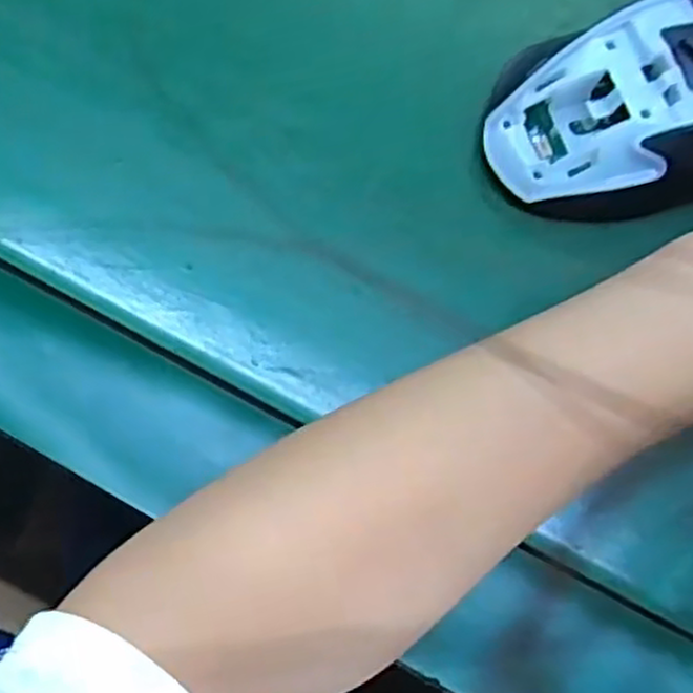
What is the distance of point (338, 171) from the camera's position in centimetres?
31.5

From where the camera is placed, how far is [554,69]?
0.313 metres

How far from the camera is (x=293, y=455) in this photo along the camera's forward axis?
0.250 metres

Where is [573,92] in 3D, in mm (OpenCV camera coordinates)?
(77, -89, 312)

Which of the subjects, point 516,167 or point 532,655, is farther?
point 516,167

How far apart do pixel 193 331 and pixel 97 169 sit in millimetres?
76

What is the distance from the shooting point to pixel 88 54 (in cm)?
31.9

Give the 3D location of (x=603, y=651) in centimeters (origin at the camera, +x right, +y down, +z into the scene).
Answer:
(7.8, 9.5, 26.8)

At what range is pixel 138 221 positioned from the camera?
11.77 inches

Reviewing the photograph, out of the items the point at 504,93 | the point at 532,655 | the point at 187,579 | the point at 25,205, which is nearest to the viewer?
the point at 187,579

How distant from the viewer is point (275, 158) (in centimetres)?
31.3

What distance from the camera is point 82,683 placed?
193 millimetres

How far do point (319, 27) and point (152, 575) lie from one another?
0.721 ft

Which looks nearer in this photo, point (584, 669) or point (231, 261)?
point (584, 669)

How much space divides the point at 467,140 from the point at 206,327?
12.3cm

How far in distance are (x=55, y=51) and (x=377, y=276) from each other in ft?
0.515

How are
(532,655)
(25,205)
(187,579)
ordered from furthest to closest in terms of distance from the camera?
(25,205) → (532,655) → (187,579)

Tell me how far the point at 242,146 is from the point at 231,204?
0.080ft

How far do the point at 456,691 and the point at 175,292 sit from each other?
162mm

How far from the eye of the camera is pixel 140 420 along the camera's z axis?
0.265 m

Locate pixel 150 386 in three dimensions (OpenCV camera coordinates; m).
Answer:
(-0.066, 0.013, 0.269)

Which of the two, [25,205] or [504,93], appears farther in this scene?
[504,93]

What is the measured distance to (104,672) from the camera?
0.642 ft
